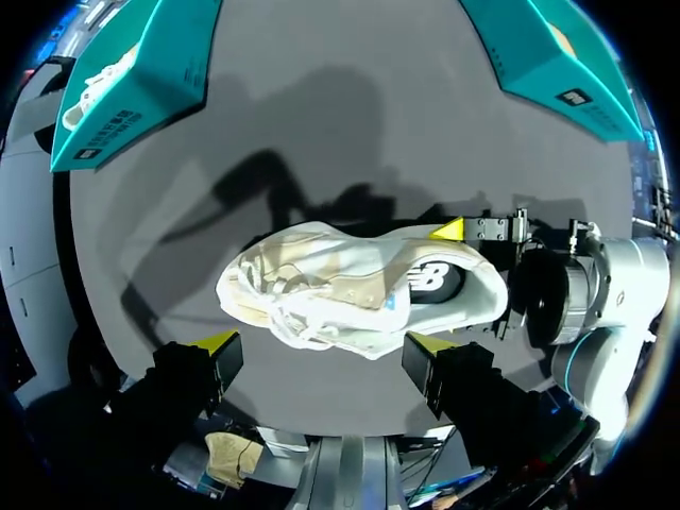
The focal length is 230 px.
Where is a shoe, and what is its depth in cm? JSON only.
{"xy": [352, 292], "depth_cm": 16.3}
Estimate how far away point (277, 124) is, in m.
0.22
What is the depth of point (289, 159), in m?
0.23
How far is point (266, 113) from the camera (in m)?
0.22
